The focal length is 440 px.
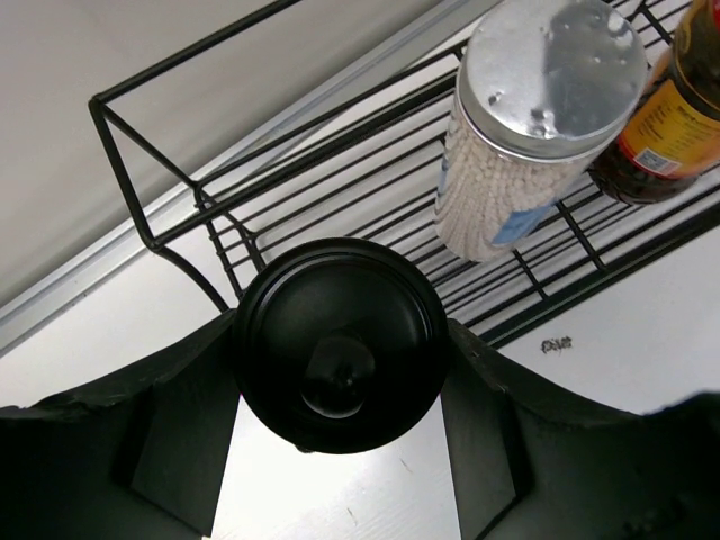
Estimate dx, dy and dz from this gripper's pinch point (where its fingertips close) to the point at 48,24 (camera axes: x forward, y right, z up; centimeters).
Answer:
(12.1, -18.6, 17.1)

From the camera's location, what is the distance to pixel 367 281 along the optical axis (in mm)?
125

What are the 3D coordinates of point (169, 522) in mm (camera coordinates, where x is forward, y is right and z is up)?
(87, -38, -50)

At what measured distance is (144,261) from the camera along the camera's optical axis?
456 mm

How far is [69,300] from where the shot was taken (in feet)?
1.50

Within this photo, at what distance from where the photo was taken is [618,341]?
0.40 meters

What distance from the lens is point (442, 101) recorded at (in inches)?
18.05

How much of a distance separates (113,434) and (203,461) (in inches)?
1.73

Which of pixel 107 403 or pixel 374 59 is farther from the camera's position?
pixel 374 59

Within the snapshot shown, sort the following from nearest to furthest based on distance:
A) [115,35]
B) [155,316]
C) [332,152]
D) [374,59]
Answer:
1. [332,152]
2. [115,35]
3. [155,316]
4. [374,59]

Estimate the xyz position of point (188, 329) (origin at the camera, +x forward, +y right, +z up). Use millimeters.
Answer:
(437, -170, -54)

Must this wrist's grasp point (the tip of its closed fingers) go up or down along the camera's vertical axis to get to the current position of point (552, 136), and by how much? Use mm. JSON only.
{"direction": "up", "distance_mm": 59}

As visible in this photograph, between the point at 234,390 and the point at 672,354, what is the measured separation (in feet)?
1.35

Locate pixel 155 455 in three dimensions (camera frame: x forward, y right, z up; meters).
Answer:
(0.080, -0.038, -0.033)

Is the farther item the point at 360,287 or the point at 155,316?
the point at 155,316

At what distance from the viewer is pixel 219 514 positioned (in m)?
0.40

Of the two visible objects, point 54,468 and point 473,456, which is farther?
point 473,456

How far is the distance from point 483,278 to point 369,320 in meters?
0.32

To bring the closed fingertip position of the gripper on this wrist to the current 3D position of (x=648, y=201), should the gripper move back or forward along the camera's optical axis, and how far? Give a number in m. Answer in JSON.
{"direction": "forward", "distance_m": 0.116}

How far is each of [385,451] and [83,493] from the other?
0.36m

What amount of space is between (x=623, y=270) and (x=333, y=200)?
27.2 cm

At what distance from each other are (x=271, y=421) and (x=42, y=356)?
1.442 ft

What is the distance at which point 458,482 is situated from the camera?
113 millimetres

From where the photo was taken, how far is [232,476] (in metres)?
0.41

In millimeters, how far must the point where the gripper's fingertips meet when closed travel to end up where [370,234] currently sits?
292

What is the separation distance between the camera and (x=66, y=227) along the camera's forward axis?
0.43 metres

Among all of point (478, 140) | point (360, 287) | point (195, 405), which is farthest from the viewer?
point (478, 140)
